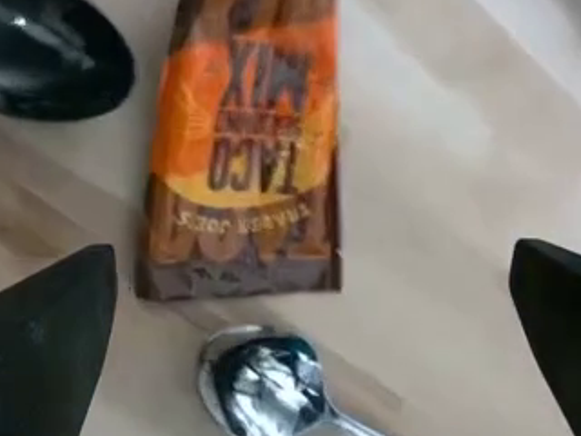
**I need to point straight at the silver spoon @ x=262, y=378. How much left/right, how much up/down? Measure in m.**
0.014 to the left, 0.082 down

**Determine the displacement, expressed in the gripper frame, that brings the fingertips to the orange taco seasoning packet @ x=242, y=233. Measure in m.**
0.022 to the left, 0.038 down, 0.095 forward

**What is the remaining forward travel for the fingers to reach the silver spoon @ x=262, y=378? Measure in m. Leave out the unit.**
0.071

